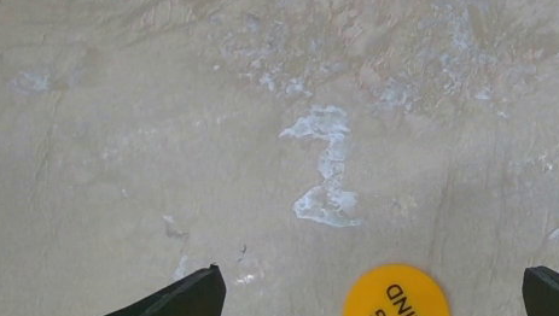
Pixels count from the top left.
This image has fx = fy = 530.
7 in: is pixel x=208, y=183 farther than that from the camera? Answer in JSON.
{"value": true}
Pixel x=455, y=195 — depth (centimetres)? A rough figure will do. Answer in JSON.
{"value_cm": 23}
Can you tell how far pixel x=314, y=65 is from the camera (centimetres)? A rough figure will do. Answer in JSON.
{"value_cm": 26}
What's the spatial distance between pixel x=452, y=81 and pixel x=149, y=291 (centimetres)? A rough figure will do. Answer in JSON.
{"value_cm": 18}
